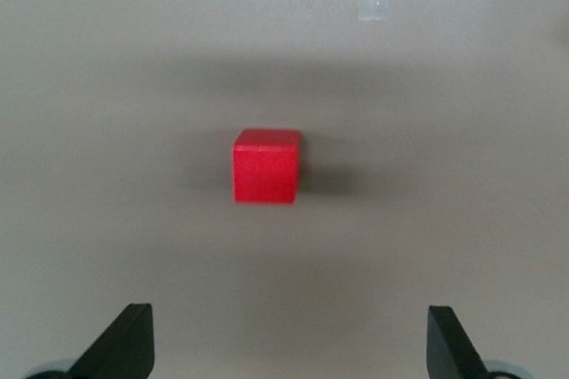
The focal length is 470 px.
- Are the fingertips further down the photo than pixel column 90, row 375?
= no
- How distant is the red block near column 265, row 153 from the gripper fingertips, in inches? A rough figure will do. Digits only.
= 8
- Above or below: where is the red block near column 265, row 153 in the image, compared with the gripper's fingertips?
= above
